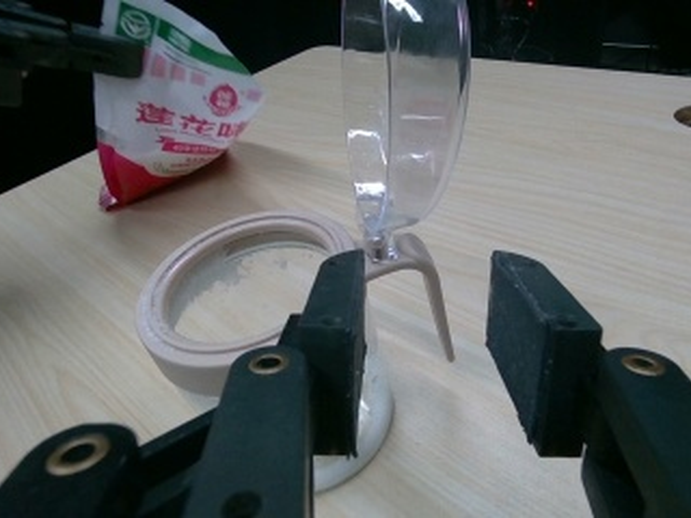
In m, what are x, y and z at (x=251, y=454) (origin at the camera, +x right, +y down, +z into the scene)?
(-0.010, 0.021, 0.052)

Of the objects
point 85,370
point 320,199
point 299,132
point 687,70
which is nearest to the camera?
point 85,370

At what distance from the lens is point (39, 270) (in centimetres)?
38.0

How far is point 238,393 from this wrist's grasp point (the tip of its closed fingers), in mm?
60

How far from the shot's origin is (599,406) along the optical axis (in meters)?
0.068

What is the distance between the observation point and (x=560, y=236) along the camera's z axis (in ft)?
0.941

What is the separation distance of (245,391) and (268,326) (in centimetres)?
22.1

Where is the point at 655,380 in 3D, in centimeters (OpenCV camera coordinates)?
(4.3, 1.7, 6.1)

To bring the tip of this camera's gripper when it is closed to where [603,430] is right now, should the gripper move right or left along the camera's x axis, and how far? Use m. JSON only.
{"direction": "right", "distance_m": 0.020}

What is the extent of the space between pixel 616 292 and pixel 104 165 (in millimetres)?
374

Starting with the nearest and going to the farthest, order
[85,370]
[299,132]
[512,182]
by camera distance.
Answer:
1. [85,370]
2. [512,182]
3. [299,132]

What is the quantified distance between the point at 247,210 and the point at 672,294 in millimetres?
301

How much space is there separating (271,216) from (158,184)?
26.9 cm

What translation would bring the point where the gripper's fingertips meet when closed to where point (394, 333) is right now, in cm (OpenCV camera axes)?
(0.8, 3.4, 14.4)

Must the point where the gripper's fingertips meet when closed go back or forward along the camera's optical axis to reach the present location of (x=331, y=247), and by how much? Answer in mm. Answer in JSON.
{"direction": "forward", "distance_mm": 64}

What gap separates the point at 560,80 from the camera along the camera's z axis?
467 millimetres

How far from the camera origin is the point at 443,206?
33.7 cm

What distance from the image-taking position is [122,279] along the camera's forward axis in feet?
1.146

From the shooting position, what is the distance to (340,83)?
0.581 metres

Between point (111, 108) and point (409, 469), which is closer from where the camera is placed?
point (409, 469)

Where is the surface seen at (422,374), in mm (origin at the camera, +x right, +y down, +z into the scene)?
(39, 58, 231)

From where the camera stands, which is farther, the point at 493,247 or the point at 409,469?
the point at 493,247

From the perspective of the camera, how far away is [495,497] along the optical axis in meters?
0.180

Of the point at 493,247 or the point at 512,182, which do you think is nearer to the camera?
the point at 493,247

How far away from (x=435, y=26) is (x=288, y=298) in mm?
229

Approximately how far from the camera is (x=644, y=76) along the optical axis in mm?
439

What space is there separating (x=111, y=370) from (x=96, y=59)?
19.5cm
